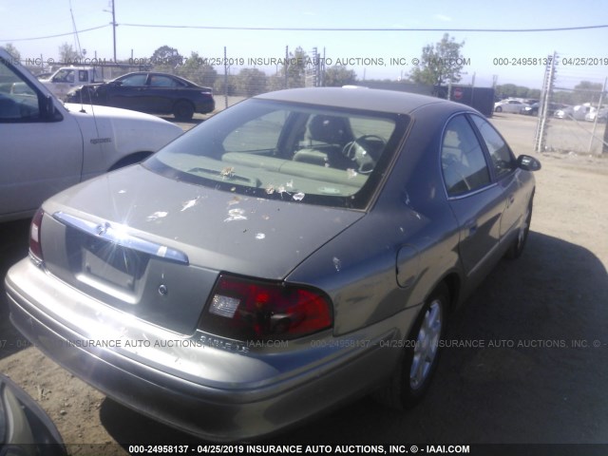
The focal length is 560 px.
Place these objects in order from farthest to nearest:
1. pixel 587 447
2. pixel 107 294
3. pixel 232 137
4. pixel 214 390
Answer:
pixel 232 137 → pixel 587 447 → pixel 107 294 → pixel 214 390

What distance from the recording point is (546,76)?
14328 mm

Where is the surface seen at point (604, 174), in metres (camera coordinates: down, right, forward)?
(-1.14, 6.38, 11.90)

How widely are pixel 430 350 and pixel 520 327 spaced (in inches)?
51.0

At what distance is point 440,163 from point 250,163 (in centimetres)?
107

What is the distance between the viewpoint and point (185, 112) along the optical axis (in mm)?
17609

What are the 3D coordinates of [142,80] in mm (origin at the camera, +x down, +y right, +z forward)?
(-4472, -4875, 16984)

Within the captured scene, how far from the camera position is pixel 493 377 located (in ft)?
11.2

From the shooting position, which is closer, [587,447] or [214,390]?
[214,390]

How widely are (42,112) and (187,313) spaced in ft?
11.1

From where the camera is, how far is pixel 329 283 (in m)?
2.19

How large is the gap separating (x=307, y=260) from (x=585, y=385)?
224 centimetres

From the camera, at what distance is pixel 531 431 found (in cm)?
293

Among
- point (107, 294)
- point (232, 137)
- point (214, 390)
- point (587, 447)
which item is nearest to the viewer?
point (214, 390)

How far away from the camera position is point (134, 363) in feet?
7.22

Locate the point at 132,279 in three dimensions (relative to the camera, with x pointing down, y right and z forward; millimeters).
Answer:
(216, -716, 2342)

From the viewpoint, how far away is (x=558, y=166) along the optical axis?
12539mm

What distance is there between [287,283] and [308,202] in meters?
0.66

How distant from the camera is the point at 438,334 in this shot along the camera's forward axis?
3.23m

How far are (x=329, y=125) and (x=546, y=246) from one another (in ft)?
12.3

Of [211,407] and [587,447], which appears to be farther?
[587,447]

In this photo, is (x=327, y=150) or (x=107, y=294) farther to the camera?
(x=327, y=150)

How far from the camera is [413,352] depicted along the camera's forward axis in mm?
2838
